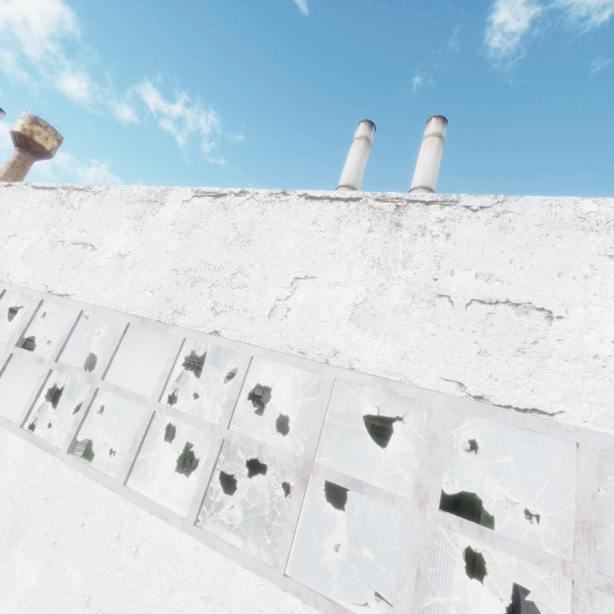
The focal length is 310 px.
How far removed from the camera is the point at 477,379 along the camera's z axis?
3500 mm

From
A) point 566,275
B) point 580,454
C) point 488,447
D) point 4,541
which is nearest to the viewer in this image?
point 580,454

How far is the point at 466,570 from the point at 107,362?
12179mm

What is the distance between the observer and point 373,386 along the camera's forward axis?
385 cm

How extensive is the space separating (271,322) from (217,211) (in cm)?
263

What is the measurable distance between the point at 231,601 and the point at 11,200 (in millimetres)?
10661

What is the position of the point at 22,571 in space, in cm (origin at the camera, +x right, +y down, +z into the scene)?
(-402, 373, 434)

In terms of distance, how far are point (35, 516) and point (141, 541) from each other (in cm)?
202

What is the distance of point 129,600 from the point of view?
3771mm

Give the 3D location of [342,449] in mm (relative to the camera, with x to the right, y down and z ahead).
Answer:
(1108, 4506, 9711)

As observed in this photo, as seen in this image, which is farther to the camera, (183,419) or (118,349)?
(118,349)

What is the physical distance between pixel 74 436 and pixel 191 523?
102 inches

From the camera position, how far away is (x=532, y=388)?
3312 mm

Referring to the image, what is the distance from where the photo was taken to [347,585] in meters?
8.74

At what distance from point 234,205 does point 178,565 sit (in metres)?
5.40

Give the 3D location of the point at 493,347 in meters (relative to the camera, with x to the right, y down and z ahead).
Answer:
(2.17, 0.47, 3.56)

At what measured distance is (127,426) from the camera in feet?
40.5

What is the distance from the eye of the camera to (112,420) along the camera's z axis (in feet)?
41.6

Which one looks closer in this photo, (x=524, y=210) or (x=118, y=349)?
(x=524, y=210)

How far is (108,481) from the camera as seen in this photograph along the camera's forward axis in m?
4.48

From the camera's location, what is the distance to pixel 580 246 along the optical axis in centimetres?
367

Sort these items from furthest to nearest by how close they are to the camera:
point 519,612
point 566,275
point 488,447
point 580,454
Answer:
1. point 488,447
2. point 519,612
3. point 566,275
4. point 580,454

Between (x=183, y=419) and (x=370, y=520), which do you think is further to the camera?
(x=370, y=520)
